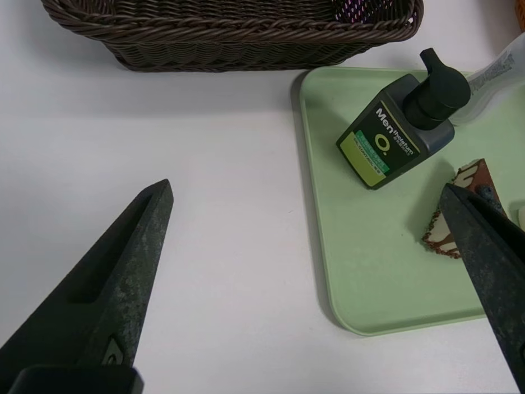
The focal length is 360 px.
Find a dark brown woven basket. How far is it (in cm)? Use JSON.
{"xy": [164, 35], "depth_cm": 25.2}
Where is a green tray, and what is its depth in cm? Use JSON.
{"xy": [401, 289], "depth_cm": 33.9}
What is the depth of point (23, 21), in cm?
33.5
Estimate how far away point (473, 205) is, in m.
0.11
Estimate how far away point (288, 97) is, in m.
0.37
